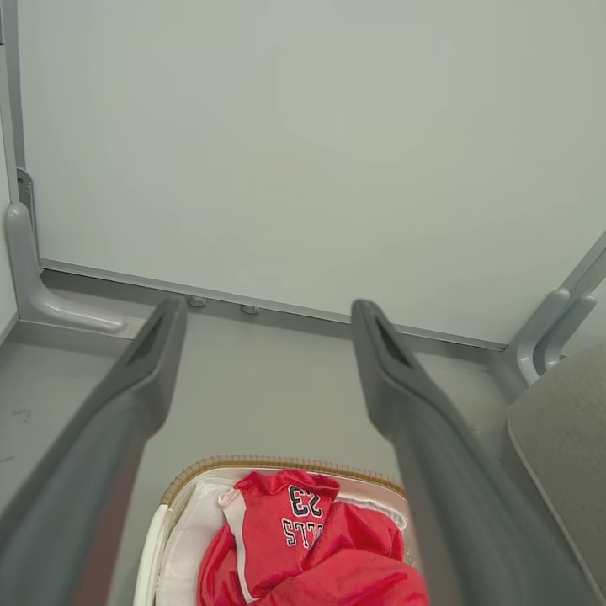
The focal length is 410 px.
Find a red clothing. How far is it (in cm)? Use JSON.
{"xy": [306, 550], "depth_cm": 37.2}
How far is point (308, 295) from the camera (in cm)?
76.6
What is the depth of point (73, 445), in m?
0.066
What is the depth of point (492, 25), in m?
0.506
